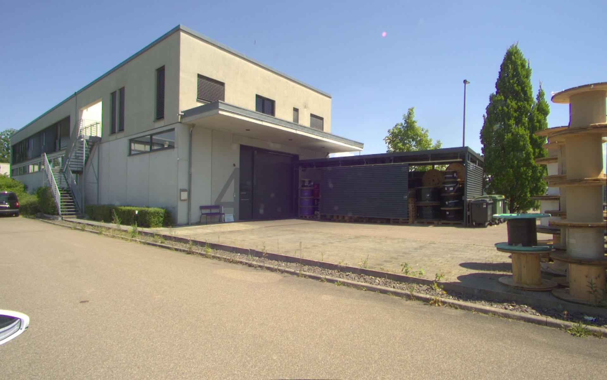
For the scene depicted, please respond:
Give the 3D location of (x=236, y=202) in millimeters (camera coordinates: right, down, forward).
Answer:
(-3750, 351, 17385)

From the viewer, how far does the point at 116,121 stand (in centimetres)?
2009

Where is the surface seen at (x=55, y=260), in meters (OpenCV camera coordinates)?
(-6.15, 1.54, 7.68)

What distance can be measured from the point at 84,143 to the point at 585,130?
28.5 meters

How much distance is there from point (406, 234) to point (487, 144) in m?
10.1

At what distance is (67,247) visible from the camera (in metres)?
9.75

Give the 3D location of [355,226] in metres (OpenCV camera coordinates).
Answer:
(2.53, 1.46, 15.16)

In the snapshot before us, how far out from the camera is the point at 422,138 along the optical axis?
23121mm

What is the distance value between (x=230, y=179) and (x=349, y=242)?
9240 millimetres

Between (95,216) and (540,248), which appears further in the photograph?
(95,216)

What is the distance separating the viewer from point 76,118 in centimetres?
2519

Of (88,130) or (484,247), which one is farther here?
(88,130)

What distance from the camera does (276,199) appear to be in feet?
66.7

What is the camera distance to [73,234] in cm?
1306

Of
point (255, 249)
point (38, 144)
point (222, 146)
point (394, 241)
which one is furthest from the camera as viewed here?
point (38, 144)

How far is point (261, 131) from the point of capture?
53.4 ft

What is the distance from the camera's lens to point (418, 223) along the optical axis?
53.6 ft

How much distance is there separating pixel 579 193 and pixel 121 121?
22.1 m

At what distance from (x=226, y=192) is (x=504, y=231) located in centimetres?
1311

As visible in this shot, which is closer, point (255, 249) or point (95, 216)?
point (255, 249)

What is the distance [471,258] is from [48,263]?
32.8 ft

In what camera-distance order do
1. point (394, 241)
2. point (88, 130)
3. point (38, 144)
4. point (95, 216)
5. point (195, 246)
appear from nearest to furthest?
point (195, 246), point (394, 241), point (95, 216), point (88, 130), point (38, 144)

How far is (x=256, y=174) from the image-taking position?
62.1 feet
